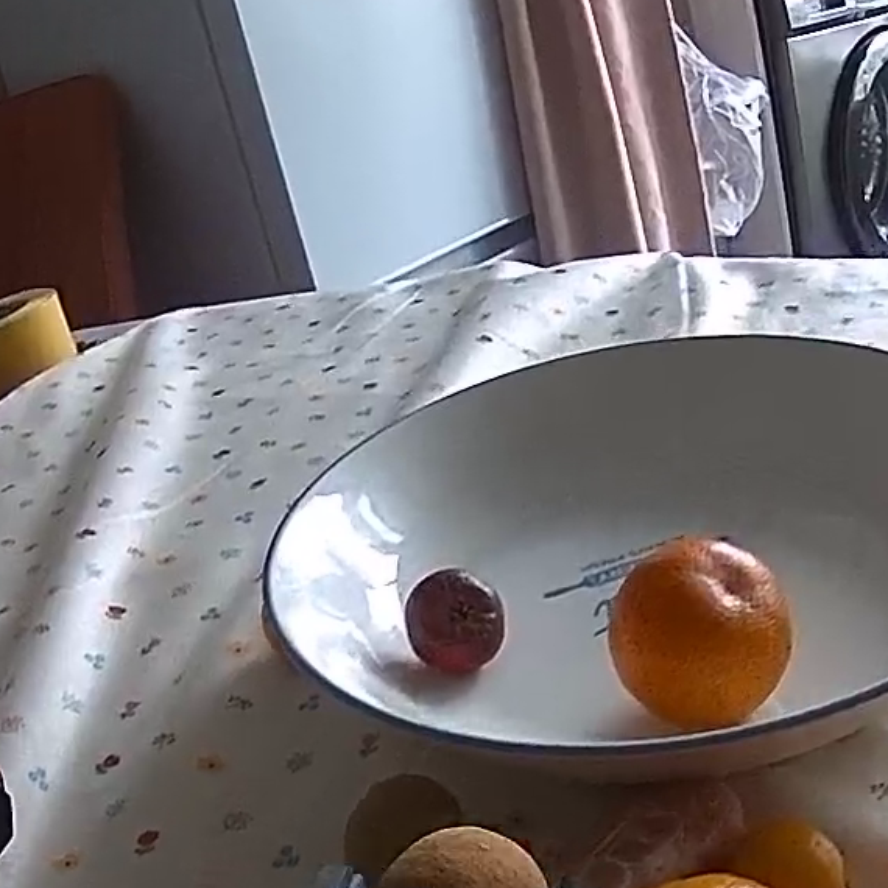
If I tell someone to run a cable straight from the camera to one object, which needs less cable, the yellow tape roll at (11, 338) or the red fruit at (452, 613)?
The red fruit

Spin the picture half a turn in its own plane. Which side of the orange at (695, 627) is the red fruit at (452, 613) on then, left or right?
Right

Would sliding the red fruit at (452, 613) a little leftward in the image bring it nearer to the orange at (695, 627)?
No

A horizontal line sweeps up the photo from the bottom edge. Which of the orange at (695, 627) or the yellow tape roll at (11, 338) does it touch first?
The orange

First claim: the orange at (695, 627) is not nearer the camera than the yellow tape roll at (11, 338). Second claim: the yellow tape roll at (11, 338) is not nearer the camera than the orange at (695, 627). Which is mistaken, the first claim or the second claim?
The first claim

